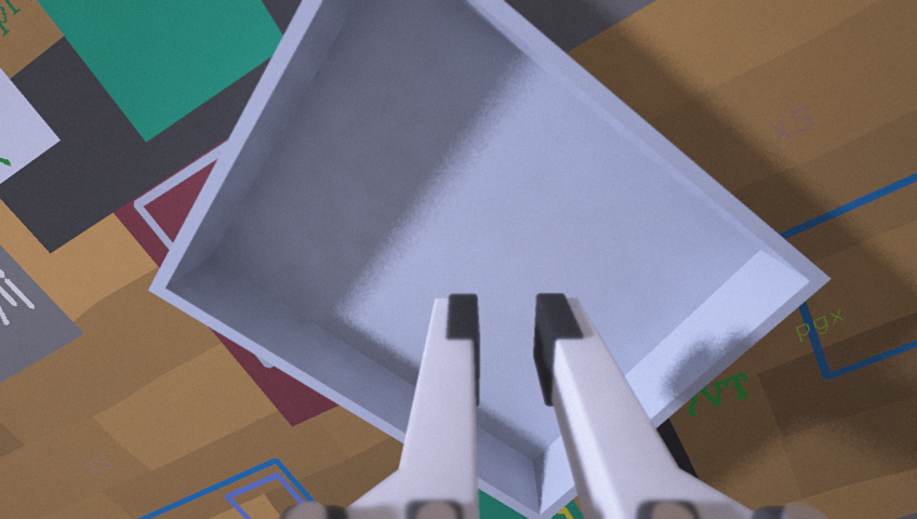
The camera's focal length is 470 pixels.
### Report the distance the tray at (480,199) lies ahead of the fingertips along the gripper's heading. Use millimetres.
About 50 mm, forward only.

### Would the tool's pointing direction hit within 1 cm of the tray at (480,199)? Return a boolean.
False

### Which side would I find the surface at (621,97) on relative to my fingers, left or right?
The answer is right.

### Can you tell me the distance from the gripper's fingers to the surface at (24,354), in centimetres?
I estimate 20.6 cm.

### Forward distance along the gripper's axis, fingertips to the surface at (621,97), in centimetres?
Around 5.2 cm forward.

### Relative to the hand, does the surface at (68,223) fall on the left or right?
Looks like left.

